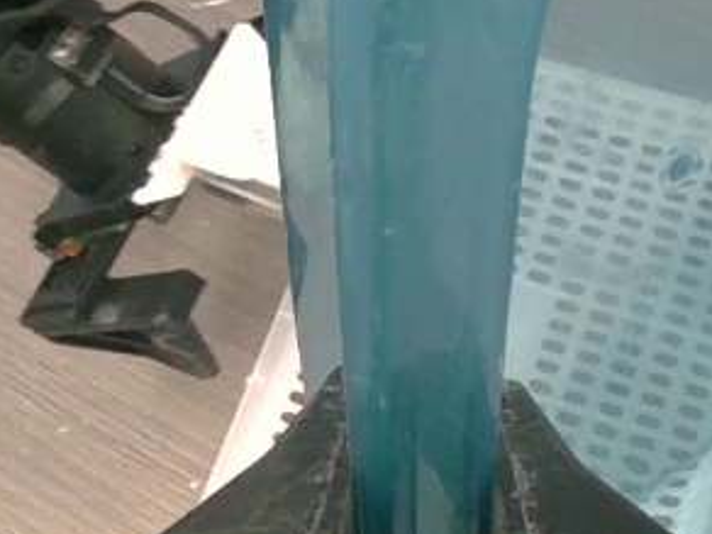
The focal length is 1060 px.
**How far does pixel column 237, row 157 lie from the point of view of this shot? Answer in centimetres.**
about 35.7 cm

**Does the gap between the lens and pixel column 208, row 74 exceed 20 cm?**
yes

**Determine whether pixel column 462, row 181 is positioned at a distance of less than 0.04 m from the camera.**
no

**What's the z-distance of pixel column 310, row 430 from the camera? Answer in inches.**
about 4.6 in

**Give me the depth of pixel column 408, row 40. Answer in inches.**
about 3.0 in

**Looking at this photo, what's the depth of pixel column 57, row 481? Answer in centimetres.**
about 56.4 cm

